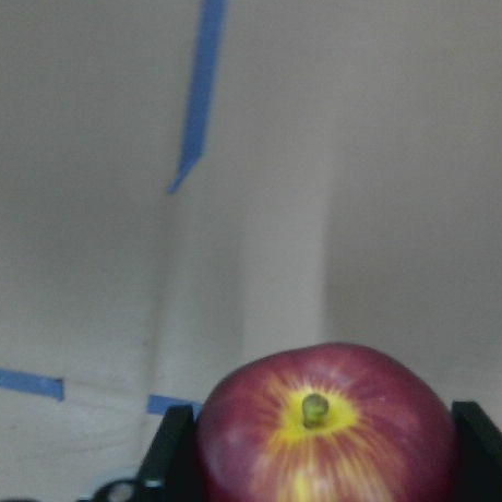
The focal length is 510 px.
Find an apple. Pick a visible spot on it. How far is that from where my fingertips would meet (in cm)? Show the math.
Where the fingertips would meet: at (320, 422), depth ≈ 16.0 cm
Apple: at (325, 422), depth ≈ 13.0 cm
Forward = object depth - fingertip depth = 13.0 - 16.0 = -3.0 cm
Right of the fingertips ≈ -0.1 cm
Down from the fingertips ≈ -1.1 cm
Distance = √(forward² + right² + down²) = √((-3.0)² + (-0.1)² + (-1.1)²) = 3.2 cm
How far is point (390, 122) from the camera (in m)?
0.208
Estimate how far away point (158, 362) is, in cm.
23.5
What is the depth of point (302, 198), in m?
0.216
